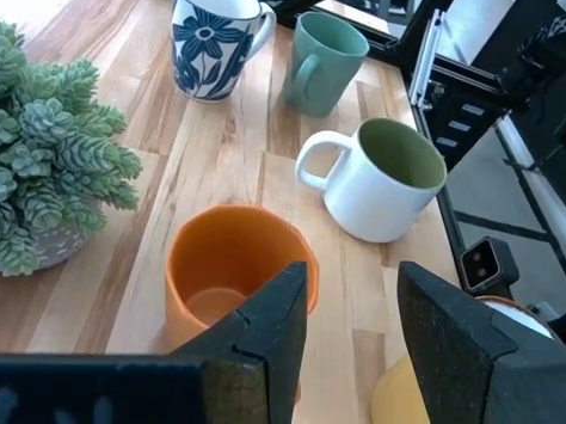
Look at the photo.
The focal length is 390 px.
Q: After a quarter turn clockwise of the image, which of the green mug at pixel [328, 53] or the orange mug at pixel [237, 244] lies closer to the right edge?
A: the green mug
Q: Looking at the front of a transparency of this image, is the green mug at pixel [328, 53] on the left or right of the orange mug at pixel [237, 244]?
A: right
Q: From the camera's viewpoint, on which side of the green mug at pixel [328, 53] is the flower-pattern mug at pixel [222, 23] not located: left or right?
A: right
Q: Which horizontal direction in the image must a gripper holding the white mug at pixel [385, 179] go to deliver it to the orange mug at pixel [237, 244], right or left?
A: left
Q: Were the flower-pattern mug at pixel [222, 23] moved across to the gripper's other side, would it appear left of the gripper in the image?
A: no
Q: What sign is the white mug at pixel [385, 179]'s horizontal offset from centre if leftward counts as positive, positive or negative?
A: negative
